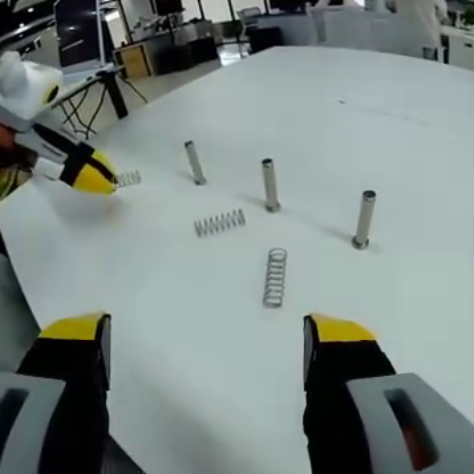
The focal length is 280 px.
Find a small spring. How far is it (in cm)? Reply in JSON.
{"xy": [221, 223], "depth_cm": 29.0}
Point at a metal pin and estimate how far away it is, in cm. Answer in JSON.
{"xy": [368, 198], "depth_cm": 19.2}
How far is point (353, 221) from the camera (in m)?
0.250
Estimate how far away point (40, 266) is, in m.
0.304
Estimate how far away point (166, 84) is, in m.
4.082
